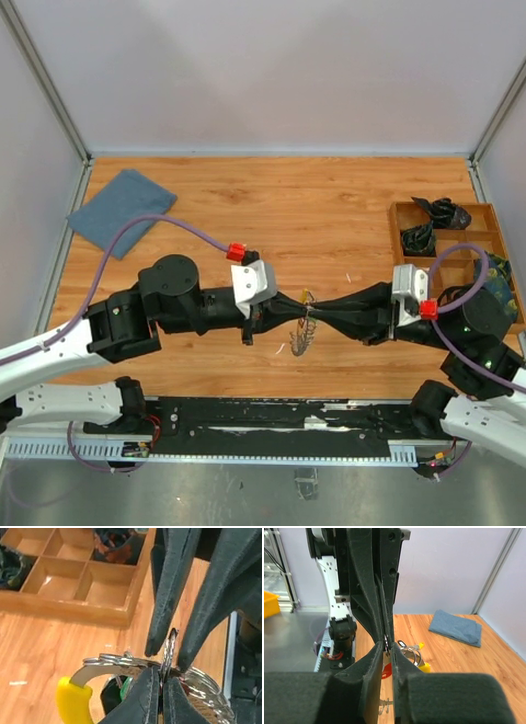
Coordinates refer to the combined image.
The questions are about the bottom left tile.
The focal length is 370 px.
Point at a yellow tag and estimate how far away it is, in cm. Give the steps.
Location: (74, 702)
Edge pixels: (58, 708), (89, 706)
Span in the image = sqrt((89 - 58)^2 + (708 - 706)^2) = 31 px
Physical span ≈ 1.6 cm
Depth = focal length * physical span / span in the image = 370 * 1.6 / 31 = 19.1 cm
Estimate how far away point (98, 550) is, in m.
0.601
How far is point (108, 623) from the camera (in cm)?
58.7
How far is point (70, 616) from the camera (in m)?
0.592
